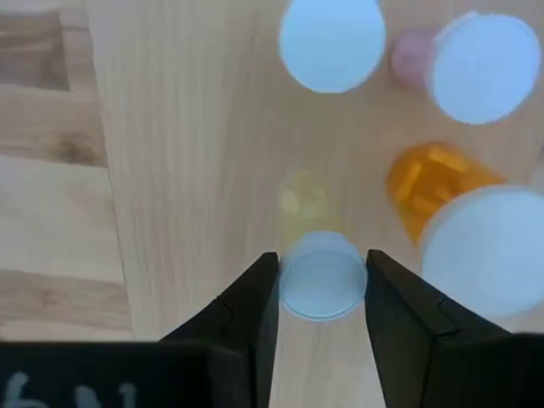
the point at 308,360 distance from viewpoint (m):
0.222
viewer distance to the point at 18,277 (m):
0.263
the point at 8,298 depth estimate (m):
0.272
